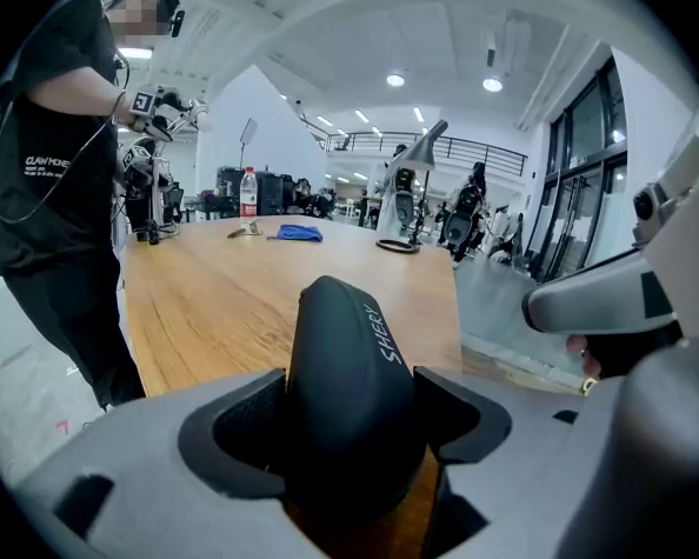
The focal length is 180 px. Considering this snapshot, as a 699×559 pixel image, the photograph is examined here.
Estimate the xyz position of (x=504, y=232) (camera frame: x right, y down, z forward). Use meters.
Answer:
(4.459, -1.391, 4.094)

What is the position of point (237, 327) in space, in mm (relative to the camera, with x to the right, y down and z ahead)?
(-115, 49, 161)

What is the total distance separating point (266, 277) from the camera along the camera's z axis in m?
0.273

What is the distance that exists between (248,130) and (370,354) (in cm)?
367.0

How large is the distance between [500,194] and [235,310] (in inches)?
279.85

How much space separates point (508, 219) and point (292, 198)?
613.8 cm

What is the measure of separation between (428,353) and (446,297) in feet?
0.577

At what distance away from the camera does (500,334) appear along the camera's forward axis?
122.7 centimetres

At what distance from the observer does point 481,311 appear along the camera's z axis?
1583 mm

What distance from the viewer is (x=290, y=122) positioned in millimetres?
3629

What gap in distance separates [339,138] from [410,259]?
741.5 centimetres

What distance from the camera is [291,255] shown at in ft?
1.256

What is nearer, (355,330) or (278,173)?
(355,330)

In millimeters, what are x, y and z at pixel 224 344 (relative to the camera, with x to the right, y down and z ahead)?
(-115, 59, 138)

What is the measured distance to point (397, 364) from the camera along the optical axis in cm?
9.9

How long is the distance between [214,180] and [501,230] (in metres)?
7.015

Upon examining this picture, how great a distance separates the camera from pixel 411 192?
7.348ft

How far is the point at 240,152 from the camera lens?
2674mm

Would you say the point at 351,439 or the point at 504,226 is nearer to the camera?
the point at 351,439

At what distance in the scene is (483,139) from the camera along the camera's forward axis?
3995mm

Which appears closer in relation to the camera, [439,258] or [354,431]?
[354,431]

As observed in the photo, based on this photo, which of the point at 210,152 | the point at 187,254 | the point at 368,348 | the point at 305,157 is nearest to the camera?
the point at 368,348

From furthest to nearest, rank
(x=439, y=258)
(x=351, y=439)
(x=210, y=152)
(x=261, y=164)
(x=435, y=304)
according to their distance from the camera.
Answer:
(x=261, y=164), (x=210, y=152), (x=439, y=258), (x=435, y=304), (x=351, y=439)
